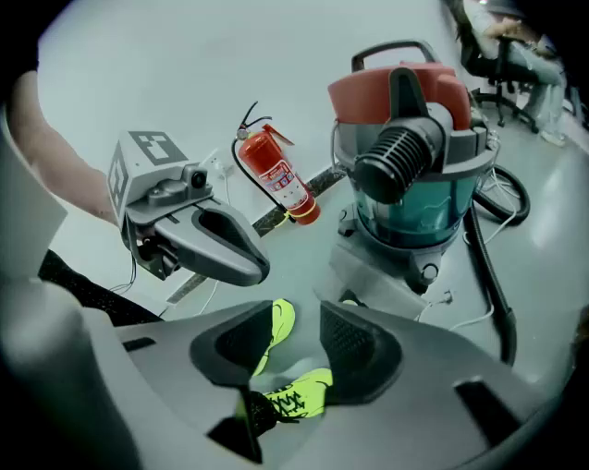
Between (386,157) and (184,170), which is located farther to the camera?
(184,170)

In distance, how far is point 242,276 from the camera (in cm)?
10.0

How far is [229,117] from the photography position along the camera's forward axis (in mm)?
378

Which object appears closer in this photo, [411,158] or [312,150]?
[411,158]

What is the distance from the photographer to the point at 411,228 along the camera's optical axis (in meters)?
0.234

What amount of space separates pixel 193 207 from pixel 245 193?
0.506m

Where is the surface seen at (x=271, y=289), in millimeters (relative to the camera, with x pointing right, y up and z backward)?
(-94, -223, -543)

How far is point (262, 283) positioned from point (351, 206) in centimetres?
47.5

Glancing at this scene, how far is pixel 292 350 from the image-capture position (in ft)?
1.232

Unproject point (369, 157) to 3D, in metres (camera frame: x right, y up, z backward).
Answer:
(0.057, 0.059, -0.090)

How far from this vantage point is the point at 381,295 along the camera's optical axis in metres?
0.286

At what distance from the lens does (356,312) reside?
0.078 metres

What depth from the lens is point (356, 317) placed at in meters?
0.072

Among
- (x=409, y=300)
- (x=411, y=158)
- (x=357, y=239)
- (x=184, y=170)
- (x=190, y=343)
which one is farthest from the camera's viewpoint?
(x=357, y=239)

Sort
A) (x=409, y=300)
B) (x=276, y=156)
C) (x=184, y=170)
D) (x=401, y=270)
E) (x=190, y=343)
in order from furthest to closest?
1. (x=276, y=156)
2. (x=401, y=270)
3. (x=409, y=300)
4. (x=184, y=170)
5. (x=190, y=343)

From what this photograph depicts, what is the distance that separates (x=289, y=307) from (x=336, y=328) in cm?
38.8

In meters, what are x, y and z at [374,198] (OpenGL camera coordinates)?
(0.068, 0.031, -0.107)

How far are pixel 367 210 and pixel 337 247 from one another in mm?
142

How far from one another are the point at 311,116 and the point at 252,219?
531mm

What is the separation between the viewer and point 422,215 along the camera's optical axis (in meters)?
0.200

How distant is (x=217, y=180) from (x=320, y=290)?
578mm

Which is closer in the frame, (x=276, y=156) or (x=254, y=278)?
(x=254, y=278)

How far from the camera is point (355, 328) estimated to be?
2.53 inches
